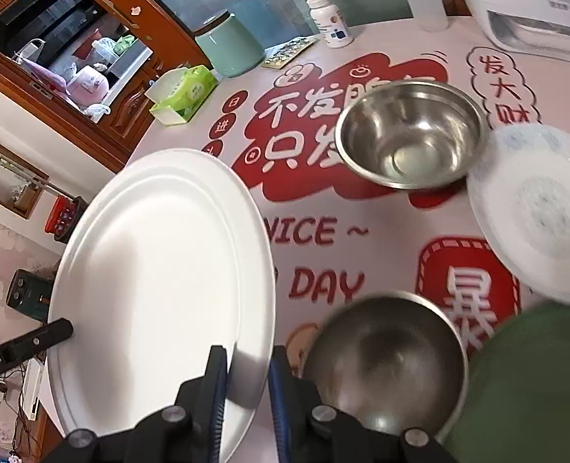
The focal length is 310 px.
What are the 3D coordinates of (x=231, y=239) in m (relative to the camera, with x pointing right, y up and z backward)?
(-0.023, -0.003, -0.131)

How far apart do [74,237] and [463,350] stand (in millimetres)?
302

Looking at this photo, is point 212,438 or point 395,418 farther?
point 395,418

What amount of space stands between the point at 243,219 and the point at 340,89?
1.197 feet

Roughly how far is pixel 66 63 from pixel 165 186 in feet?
6.25

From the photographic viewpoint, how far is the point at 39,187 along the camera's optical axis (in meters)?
1.28

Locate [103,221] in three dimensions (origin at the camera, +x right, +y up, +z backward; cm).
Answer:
(-14.1, 1.2, -21.0)

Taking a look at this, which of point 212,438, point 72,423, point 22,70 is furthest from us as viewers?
point 22,70

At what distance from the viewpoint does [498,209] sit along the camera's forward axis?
0.22 metres

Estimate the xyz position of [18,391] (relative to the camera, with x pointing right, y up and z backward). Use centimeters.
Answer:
(-152.9, -87.3, -107.6)

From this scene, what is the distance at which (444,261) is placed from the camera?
235 millimetres

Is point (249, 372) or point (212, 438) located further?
point (249, 372)

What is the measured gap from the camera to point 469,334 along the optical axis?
0.20 metres

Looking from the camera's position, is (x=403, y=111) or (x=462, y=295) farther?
(x=403, y=111)

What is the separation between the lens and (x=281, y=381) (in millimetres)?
88

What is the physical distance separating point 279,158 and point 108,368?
31.5 cm

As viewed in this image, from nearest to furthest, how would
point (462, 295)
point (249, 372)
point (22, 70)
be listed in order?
point (249, 372)
point (462, 295)
point (22, 70)

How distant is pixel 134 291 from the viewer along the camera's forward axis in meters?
0.18

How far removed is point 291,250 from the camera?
1.027 ft

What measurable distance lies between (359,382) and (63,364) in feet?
0.77

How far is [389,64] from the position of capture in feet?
1.30

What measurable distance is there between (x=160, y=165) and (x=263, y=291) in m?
0.11

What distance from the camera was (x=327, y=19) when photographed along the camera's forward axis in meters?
0.43
